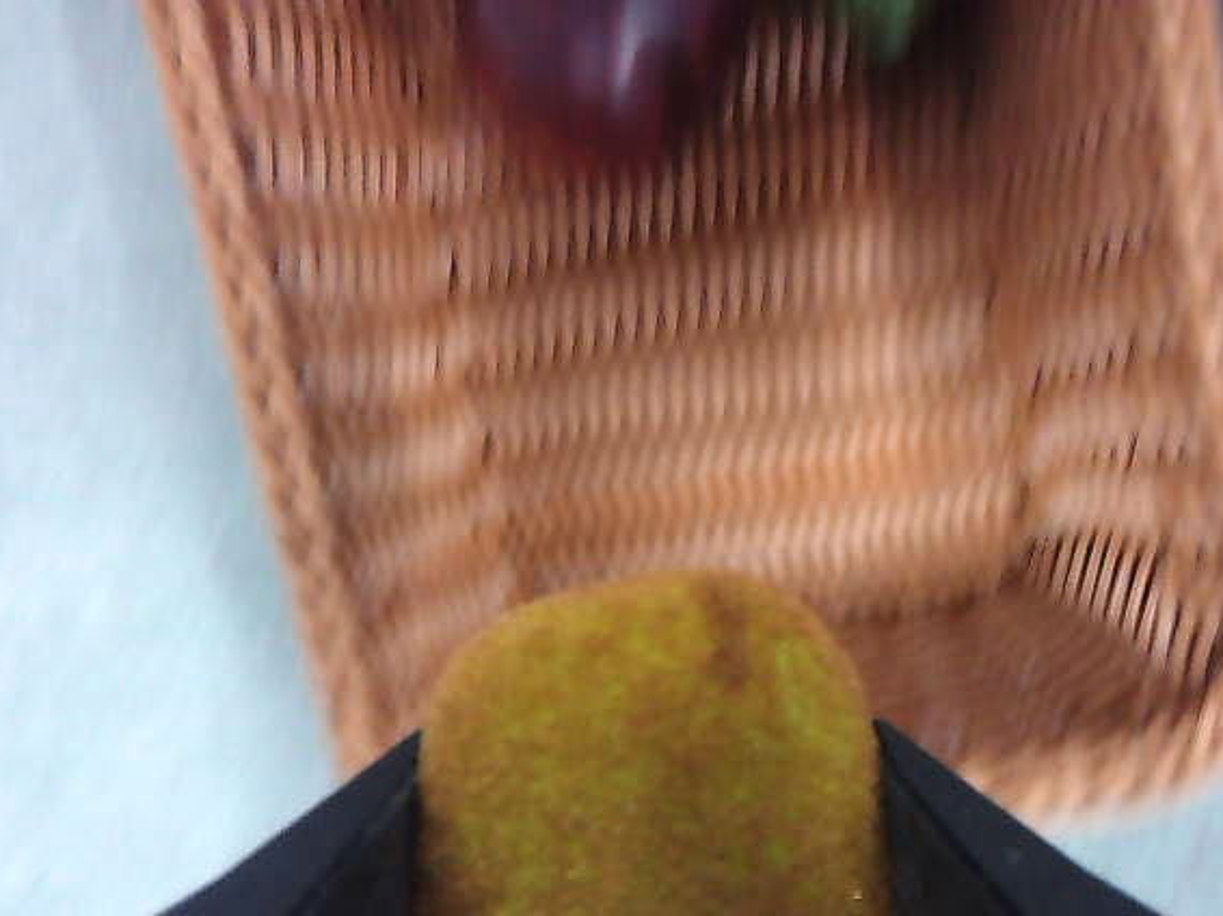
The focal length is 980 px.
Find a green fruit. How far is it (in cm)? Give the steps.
Pixel: (653, 858)
Edge pixels: (424, 805), (876, 805)
Size in pixels = 876 - 424 = 452 px
Real size ~ 4.8 cm
Depth = focal length * real size / size in pixels = 980 * 4.8 / 452 = 10.4 cm
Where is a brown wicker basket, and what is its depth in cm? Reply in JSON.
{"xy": [908, 351], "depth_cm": 24.2}
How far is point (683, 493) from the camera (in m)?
0.253
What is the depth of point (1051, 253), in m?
0.208
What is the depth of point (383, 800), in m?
0.102
